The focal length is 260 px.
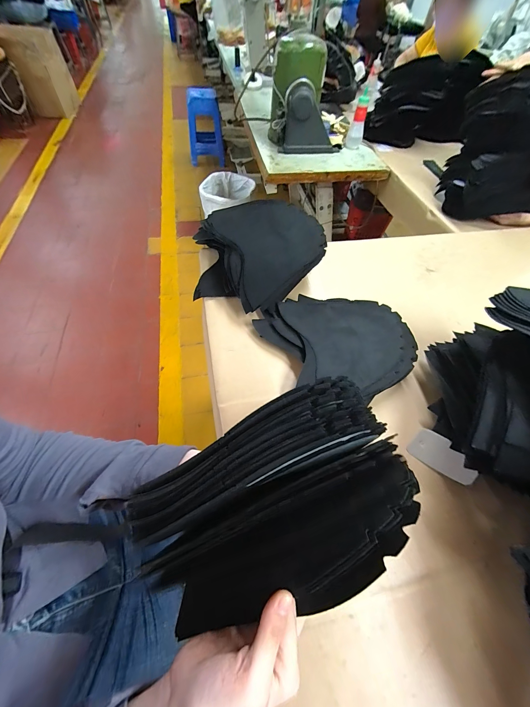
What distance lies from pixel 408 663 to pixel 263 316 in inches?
21.51

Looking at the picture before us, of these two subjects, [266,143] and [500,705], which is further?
[266,143]

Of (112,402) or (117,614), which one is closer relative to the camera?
(117,614)

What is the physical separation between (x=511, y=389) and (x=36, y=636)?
25.39 inches

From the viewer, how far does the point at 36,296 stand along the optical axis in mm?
1523

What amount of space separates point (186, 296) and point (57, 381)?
0.777 meters

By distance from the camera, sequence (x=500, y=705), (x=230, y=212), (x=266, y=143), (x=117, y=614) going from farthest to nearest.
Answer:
1. (x=266, y=143)
2. (x=230, y=212)
3. (x=117, y=614)
4. (x=500, y=705)

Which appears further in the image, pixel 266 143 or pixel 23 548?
pixel 266 143

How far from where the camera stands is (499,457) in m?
0.337

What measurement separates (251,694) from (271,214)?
0.720 meters

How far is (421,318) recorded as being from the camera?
62.5 centimetres

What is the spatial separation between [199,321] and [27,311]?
92.8 centimetres

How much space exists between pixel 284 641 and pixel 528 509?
16.88 inches

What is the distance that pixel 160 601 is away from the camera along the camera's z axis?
41.7 centimetres

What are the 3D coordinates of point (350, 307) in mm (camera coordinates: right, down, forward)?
(186, -99, 574)

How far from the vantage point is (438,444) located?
0.432m

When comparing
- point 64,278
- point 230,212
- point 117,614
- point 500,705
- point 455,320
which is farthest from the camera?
point 64,278

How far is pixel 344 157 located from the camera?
119.6 centimetres

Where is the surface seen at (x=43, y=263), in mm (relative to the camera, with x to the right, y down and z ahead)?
(-1392, -567, 1664)

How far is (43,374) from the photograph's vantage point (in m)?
1.269

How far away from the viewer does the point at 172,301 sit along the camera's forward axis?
1.590m

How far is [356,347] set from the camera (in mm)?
519

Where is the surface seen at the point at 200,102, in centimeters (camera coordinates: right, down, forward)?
(-49.7, -191.8, 202.1)
